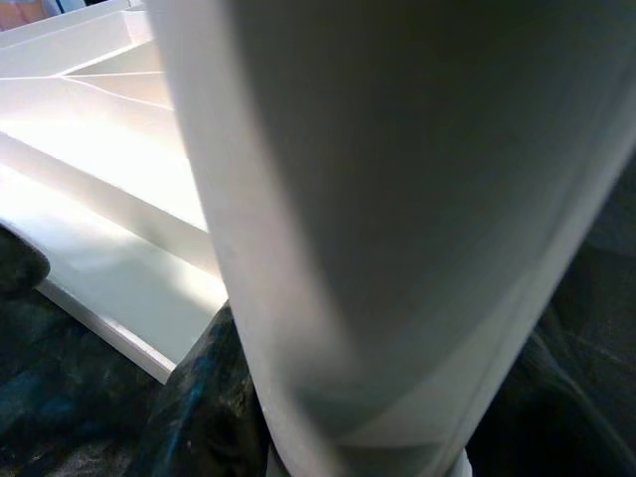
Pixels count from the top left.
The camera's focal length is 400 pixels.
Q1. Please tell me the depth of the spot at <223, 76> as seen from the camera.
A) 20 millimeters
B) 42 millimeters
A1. B) 42 millimeters

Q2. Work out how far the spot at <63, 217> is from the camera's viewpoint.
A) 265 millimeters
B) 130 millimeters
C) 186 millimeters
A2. C) 186 millimeters

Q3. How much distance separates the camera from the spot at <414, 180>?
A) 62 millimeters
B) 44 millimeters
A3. B) 44 millimeters

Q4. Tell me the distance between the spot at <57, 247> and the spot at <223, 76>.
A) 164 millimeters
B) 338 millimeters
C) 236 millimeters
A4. A) 164 millimeters

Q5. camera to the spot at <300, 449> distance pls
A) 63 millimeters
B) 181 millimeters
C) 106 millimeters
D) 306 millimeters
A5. A) 63 millimeters

